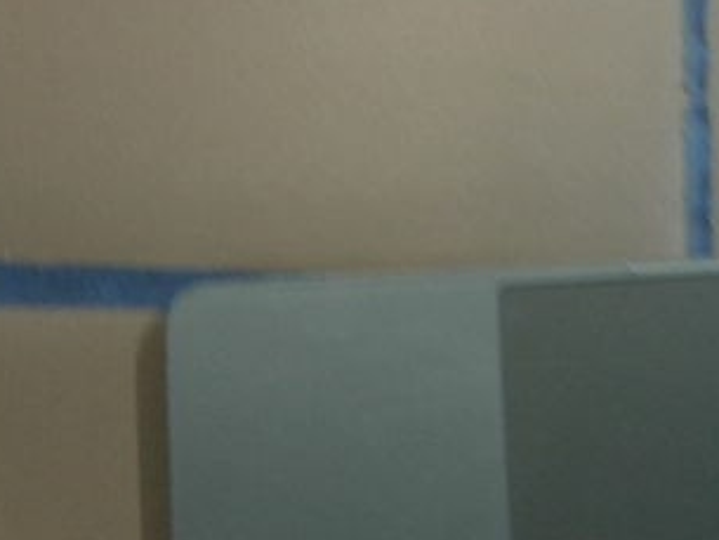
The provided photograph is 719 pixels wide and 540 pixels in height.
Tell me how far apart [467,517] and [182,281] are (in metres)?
0.08

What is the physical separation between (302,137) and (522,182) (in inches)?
2.22

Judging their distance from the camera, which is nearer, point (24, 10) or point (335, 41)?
point (24, 10)

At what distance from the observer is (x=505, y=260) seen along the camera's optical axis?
26.6 centimetres

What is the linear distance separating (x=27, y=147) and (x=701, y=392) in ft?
0.56

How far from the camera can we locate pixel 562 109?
27.5 centimetres

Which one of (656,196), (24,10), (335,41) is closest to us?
(24,10)

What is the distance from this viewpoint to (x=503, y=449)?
25.4 centimetres

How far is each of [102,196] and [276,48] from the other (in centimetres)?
5.2

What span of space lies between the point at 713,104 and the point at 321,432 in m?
0.14

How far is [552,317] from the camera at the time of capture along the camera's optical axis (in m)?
0.26

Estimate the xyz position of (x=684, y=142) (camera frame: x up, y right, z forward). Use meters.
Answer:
(0.034, 0.087, 0.286)

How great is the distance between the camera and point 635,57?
0.927ft

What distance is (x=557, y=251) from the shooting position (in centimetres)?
27.1

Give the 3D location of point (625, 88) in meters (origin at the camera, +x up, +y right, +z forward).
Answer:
(0.048, 0.070, 0.281)

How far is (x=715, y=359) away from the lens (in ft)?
0.90

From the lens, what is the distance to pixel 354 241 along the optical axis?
25.5cm

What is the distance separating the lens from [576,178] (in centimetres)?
27.5

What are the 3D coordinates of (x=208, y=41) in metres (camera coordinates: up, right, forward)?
(0.051, -0.034, 0.248)

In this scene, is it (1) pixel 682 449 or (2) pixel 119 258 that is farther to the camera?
(1) pixel 682 449

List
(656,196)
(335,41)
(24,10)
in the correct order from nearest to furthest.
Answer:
(24,10) < (335,41) < (656,196)

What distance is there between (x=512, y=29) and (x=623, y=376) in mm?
91
